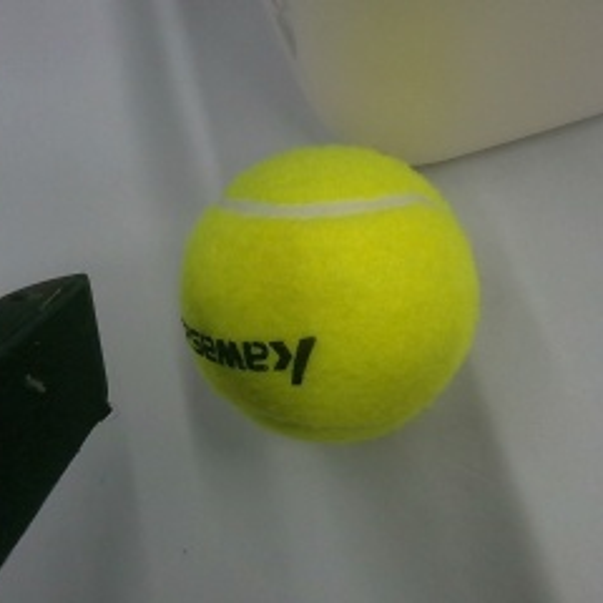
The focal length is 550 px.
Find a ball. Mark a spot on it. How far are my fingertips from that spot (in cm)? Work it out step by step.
Where the fingertips would meet: at (376, 333), depth ≈ 11.2 cm
Ball: at (330, 292), depth ≈ 9.8 cm
Forward = object depth − fingertip depth = 9.8 − 11.2 = -1.4 cm
Right of the fingertips ≈ -0.9 cm
Down from the fingertips ≈ -0.8 cm
Straight-line distance = √(forward² + right² + down²) = √((-1.4)² + (-0.9)² + (-0.8)²) = 1.8 cm
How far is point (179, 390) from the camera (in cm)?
15.6
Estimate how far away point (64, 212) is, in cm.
17.8
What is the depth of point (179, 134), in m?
0.188
